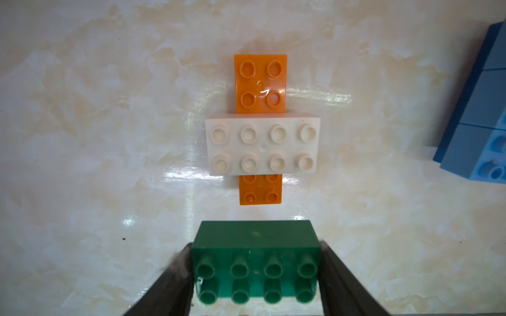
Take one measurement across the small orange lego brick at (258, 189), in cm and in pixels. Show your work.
True size ≈ 3.0 cm
Edge pixels: (239, 190), (281, 189)
Size in pixels = √((281 - 239)² + (190 - 189)²) = 42 px
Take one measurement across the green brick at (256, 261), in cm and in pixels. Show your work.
True size ≈ 5.4 cm
Edge pixels: (193, 262), (319, 261)
Size in pixels = √((319 - 193)² + (262 - 261)²) = 126 px
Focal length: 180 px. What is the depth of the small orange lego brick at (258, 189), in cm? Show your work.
Distance from the camera = focal length × true size / size in pixels = 180 × 3.0 / 42 = 12.9 cm
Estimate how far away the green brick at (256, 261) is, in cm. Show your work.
Distance from the camera = focal length × true size / size in pixels = 180 × 5.4 / 126 = 7.7 cm
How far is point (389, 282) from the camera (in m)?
0.19
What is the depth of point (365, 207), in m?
0.16
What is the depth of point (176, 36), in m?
0.12
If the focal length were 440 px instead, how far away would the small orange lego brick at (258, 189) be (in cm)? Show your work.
Distance from the camera = focal length × true size / size in pixels = 440 × 3.0 / 42 = 31.4 cm
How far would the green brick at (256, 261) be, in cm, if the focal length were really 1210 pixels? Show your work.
Distance from the camera = focal length × true size / size in pixels = 1210 × 5.4 / 126 = 51.9 cm
